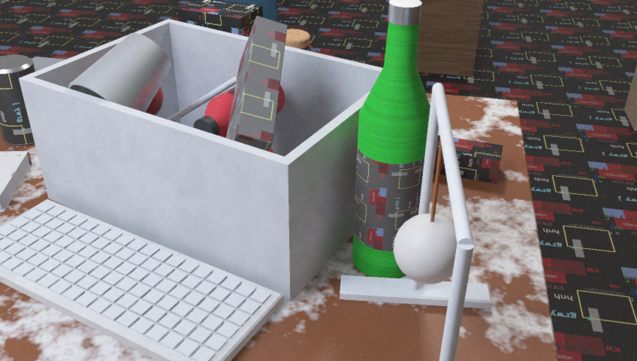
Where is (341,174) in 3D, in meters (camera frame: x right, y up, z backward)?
(0.025, 0.006, -0.723)

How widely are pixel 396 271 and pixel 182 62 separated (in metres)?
0.47

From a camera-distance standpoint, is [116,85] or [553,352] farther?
[116,85]

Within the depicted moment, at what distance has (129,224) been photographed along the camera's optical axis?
794 mm

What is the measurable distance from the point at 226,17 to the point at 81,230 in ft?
1.22

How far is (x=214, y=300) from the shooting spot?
678 mm

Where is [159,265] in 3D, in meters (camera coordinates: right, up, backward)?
(-0.176, -0.095, -0.728)

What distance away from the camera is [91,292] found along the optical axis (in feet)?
2.26

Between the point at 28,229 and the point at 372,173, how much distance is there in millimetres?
418

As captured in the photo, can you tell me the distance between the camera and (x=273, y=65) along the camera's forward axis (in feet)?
2.41

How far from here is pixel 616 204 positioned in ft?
6.40

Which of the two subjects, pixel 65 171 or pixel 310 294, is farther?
pixel 65 171

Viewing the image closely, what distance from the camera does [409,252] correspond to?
22.37 inches

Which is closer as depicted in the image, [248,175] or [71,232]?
[248,175]

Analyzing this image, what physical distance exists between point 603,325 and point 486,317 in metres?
0.99

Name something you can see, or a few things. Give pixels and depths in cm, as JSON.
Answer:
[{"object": "box", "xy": [258, 85], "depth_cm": 71.2}, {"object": "can", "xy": [13, 100], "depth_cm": 94.2}, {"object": "pen", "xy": [203, 100], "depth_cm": 85.1}, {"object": "ball", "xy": [426, 249], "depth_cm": 56.1}]

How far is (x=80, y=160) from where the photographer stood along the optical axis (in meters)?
0.79

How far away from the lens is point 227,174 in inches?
26.02
